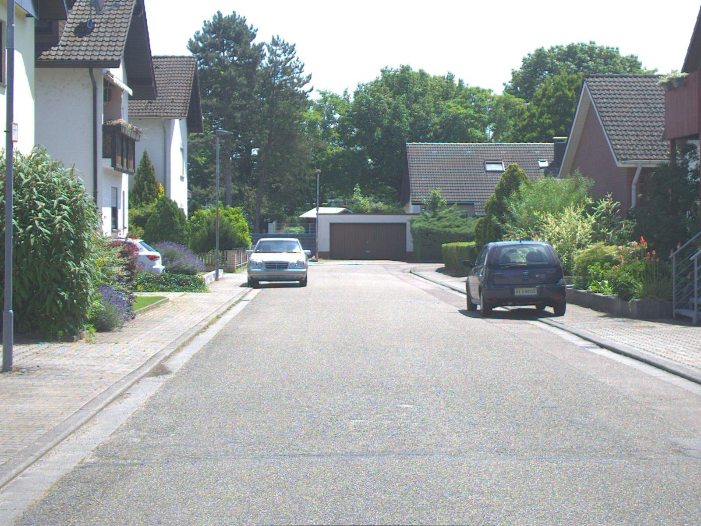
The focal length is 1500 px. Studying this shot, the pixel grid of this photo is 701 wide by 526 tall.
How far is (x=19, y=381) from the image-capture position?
1528 centimetres

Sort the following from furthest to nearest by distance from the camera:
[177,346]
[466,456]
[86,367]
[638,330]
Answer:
[638,330] → [177,346] → [86,367] → [466,456]

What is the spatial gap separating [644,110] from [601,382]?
3020 centimetres

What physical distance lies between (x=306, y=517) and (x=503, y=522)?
106 cm

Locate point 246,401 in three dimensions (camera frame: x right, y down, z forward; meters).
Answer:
(-0.95, 1.26, 13.74)

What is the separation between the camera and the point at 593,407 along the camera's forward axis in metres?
13.3

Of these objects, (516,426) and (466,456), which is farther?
(516,426)

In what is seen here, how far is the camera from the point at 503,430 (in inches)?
459

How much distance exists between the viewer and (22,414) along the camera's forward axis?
41.7 feet

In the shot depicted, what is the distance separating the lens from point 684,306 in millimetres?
26571

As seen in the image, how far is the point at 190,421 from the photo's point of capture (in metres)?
12.5

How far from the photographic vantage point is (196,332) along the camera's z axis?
22.6m

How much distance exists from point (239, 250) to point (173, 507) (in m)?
50.8

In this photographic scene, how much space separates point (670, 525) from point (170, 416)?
235 inches

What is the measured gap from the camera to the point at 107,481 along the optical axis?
935 centimetres

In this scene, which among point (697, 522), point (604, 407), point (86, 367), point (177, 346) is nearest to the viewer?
point (697, 522)

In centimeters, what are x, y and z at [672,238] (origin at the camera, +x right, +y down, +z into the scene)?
(631, -48, 2940)

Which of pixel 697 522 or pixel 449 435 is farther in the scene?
pixel 449 435

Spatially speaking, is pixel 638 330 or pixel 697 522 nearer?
pixel 697 522

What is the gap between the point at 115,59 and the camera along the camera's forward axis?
42.8 m

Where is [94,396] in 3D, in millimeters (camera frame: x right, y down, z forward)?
(-2404, 1240, 14104)

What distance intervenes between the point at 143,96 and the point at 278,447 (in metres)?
43.1

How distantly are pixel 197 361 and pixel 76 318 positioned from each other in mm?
3204
